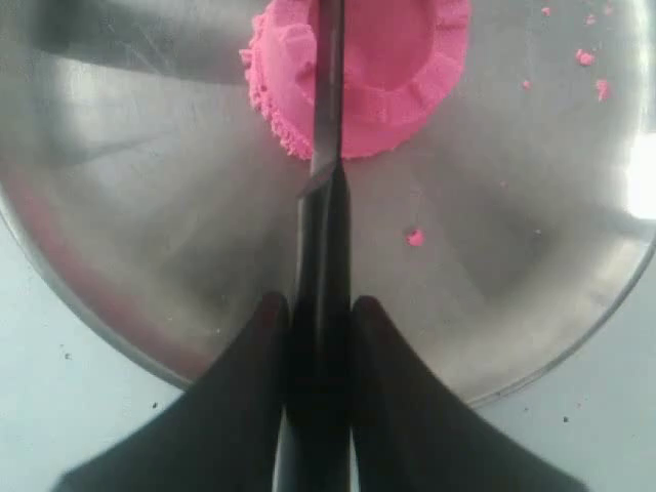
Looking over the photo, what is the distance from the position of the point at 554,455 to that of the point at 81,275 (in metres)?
0.177

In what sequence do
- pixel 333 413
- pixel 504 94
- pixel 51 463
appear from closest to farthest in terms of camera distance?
1. pixel 333 413
2. pixel 51 463
3. pixel 504 94

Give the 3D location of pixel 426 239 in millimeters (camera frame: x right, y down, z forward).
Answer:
(37, 6, 186)

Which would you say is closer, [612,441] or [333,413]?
[333,413]

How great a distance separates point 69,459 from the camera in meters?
0.161

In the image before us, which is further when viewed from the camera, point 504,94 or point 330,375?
point 504,94

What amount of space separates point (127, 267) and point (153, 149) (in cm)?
4.2

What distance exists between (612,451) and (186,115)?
20.0cm

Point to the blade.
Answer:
(330,92)

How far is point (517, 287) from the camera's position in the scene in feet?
0.622

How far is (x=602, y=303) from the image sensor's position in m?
0.192

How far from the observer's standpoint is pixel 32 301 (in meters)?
0.167

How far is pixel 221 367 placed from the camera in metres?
0.088

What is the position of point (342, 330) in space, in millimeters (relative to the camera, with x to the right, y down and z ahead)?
(4, 25, 115)

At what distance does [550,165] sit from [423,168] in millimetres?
52

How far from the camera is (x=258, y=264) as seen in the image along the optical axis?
174 mm

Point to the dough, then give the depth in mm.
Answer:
(394, 71), 153 mm

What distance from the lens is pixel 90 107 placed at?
0.573 feet

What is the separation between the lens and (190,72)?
182 millimetres
